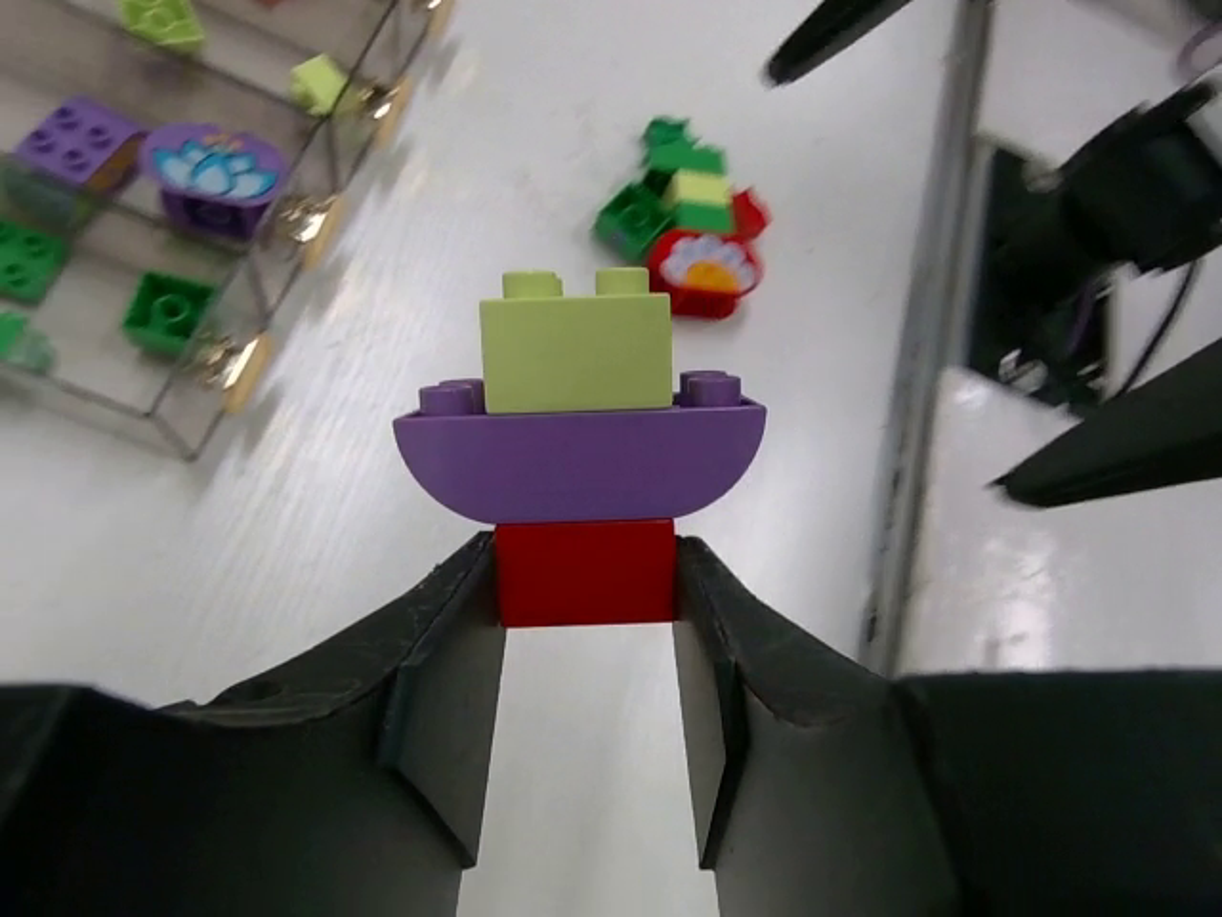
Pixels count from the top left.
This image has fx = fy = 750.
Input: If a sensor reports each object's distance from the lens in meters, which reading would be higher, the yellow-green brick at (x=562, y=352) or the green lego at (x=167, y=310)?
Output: the green lego
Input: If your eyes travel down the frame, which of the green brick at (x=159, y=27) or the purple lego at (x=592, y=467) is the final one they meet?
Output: the purple lego
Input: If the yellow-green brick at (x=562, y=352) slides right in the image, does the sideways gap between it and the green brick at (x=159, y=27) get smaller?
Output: no
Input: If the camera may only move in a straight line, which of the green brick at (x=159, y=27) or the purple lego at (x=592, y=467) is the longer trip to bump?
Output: the green brick
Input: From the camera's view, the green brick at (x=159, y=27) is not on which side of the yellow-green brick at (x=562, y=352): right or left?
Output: right
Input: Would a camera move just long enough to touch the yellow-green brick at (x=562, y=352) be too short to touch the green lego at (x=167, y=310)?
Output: yes
